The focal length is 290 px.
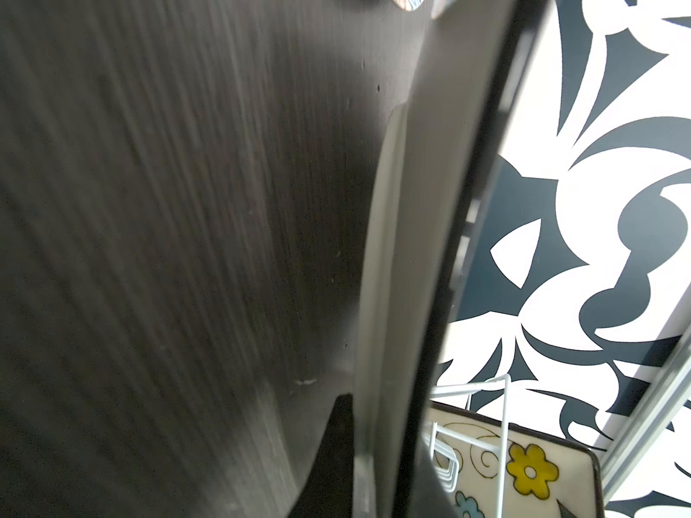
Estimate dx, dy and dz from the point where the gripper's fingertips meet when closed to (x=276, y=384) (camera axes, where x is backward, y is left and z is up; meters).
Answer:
(-0.016, 0.032, 0.004)

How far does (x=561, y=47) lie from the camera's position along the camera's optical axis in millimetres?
304

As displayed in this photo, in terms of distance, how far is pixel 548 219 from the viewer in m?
0.396

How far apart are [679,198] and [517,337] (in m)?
0.293

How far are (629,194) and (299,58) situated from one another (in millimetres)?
462

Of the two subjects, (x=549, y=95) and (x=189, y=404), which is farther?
(x=549, y=95)

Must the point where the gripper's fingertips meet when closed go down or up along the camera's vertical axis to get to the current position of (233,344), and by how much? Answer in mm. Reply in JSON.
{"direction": "up", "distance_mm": 25}

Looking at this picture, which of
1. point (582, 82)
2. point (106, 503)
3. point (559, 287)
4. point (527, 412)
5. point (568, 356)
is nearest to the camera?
point (106, 503)

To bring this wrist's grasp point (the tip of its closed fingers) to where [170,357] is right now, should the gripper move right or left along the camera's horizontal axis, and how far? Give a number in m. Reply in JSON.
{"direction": "left", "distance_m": 0.045}

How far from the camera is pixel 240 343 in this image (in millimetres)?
88

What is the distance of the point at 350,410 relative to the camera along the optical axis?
84 mm

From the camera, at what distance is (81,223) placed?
0.159ft

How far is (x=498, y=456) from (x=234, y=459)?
0.341 m

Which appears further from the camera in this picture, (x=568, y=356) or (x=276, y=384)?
(x=568, y=356)

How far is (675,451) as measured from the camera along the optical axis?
482 mm

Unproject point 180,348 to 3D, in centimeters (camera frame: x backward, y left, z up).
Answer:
(-6.9, 3.7, -1.9)

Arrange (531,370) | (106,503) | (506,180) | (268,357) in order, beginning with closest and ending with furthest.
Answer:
(106,503) → (268,357) → (506,180) → (531,370)

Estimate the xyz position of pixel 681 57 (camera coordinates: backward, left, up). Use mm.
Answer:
(-269, -358, 200)

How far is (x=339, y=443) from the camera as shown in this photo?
0.237ft

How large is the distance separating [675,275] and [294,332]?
1.763 feet

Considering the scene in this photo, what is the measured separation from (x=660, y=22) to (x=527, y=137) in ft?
0.495

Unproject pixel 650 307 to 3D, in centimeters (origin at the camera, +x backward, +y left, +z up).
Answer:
(-39.5, -45.5, -6.8)

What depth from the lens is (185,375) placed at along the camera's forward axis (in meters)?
0.072

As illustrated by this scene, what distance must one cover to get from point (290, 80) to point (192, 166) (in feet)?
0.142

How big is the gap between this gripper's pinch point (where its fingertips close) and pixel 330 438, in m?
0.025

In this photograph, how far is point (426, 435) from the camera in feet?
1.218

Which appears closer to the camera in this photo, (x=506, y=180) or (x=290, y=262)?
(x=290, y=262)
